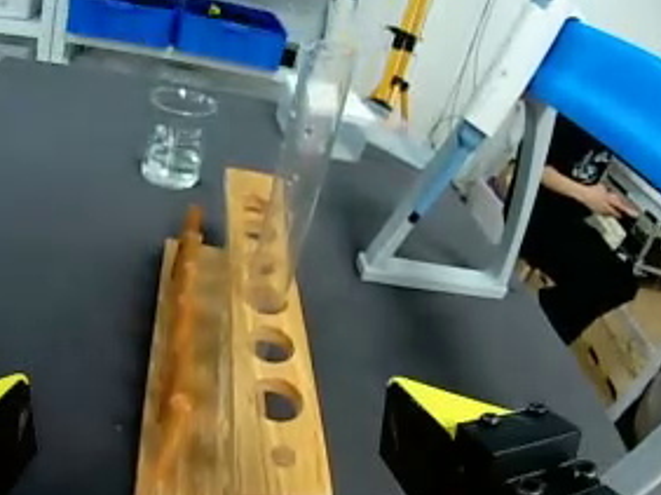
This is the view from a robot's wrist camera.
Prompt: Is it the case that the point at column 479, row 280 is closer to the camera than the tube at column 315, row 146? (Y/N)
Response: N

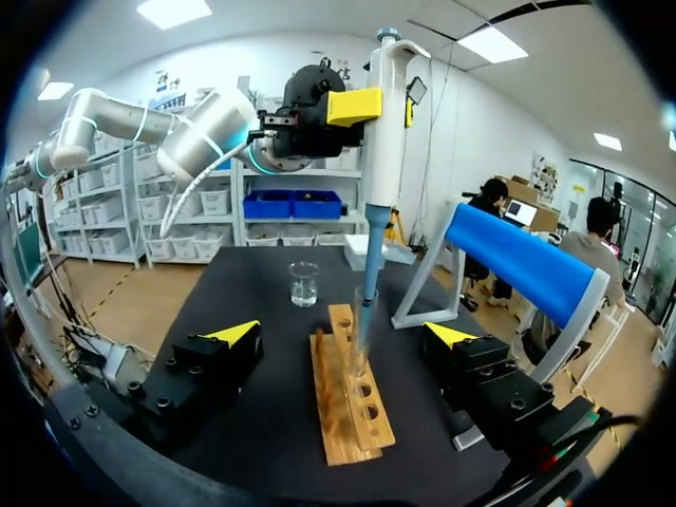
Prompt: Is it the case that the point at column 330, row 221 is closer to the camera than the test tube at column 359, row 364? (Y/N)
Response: N

